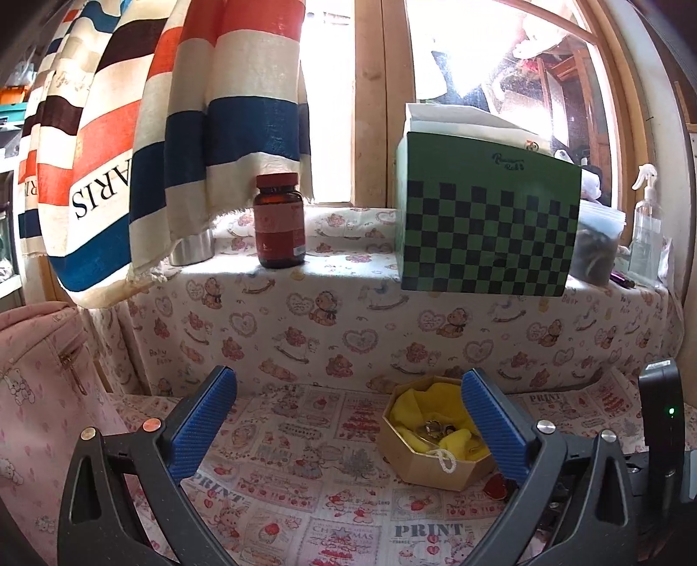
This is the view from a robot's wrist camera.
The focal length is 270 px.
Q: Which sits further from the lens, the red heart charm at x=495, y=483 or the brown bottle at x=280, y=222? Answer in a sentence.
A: Between the red heart charm at x=495, y=483 and the brown bottle at x=280, y=222, the one that lies farther from the camera is the brown bottle.
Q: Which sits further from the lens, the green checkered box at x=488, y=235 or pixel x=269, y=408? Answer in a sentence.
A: Between the green checkered box at x=488, y=235 and pixel x=269, y=408, the one that lies farther from the camera is pixel x=269, y=408.
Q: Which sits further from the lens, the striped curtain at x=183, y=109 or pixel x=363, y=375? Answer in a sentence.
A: Between the striped curtain at x=183, y=109 and pixel x=363, y=375, the one that lies farther from the camera is pixel x=363, y=375.
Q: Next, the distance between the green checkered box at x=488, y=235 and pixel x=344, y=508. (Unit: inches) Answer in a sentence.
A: The distance separating the green checkered box at x=488, y=235 and pixel x=344, y=508 is roughly 9.9 in.
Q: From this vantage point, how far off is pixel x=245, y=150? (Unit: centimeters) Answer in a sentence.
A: Measured from the camera, pixel x=245, y=150 is 21.5 cm away.
